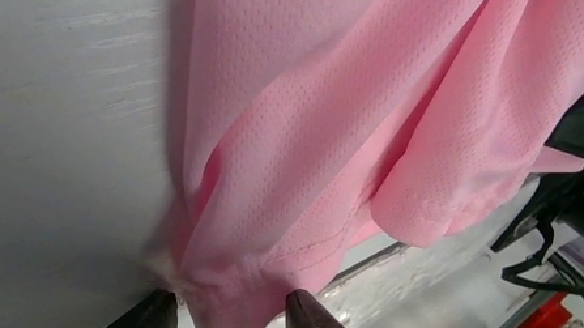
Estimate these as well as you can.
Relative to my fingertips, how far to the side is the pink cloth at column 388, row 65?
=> right 37 millimeters
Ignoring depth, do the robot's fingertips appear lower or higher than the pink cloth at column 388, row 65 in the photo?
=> lower
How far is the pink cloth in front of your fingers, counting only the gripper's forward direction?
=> 17 millimeters
